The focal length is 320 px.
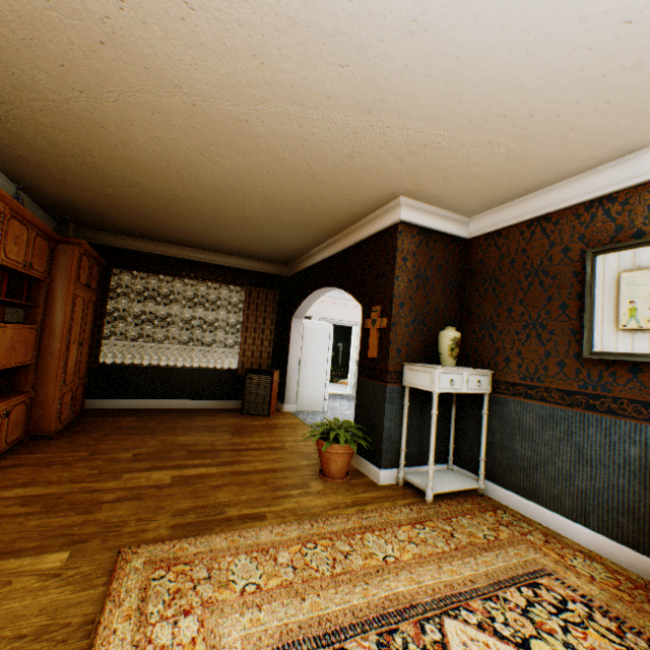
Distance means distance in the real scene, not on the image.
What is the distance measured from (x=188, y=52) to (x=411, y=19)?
4.37 feet

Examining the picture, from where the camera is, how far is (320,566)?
7.04ft

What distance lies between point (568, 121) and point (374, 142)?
4.51 ft

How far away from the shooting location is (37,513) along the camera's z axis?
2.52 metres

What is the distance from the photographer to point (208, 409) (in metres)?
6.54

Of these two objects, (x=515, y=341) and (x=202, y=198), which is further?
(x=202, y=198)

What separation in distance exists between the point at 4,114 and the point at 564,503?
5883 millimetres

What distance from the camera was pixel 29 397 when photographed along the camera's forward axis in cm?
396

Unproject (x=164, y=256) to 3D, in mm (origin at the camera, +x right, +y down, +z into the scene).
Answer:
(-3192, -1360, 6445)

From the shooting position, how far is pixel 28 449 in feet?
12.3

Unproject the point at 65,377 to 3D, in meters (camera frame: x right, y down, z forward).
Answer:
(-3.39, 0.68, 4.25)

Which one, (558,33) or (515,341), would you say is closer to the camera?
(558,33)

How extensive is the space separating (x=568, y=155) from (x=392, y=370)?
2497 mm

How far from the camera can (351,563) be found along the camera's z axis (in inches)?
86.2

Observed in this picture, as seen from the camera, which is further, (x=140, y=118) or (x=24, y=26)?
(x=140, y=118)

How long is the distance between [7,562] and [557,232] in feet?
16.3

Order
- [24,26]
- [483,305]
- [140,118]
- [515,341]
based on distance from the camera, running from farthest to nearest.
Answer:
[483,305] → [515,341] → [140,118] → [24,26]

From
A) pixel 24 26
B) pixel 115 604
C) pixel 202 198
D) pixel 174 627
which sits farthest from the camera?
pixel 202 198

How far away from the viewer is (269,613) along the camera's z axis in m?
1.72

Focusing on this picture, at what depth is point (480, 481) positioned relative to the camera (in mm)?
3510

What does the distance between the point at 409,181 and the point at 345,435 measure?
2.73m

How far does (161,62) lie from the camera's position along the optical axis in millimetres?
2090

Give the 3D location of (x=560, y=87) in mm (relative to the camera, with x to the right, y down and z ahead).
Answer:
(1465, -1478, 2025)
